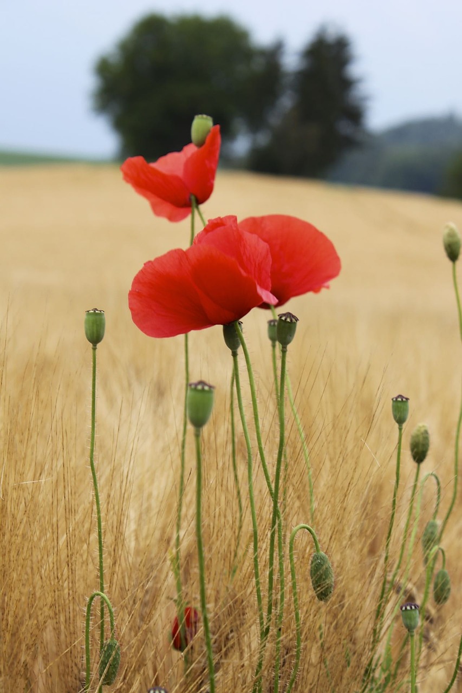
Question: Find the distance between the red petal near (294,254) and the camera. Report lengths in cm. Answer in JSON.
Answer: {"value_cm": 54.6}

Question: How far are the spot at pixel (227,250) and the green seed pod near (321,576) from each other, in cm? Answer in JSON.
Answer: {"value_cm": 14.9}

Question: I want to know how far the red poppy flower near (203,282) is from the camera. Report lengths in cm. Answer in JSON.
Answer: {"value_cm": 48.1}

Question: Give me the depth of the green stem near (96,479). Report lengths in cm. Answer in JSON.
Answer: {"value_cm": 49.9}

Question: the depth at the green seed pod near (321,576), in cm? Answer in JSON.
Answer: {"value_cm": 49.6}

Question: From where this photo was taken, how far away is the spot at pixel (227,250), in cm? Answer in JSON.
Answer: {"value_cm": 48.4}

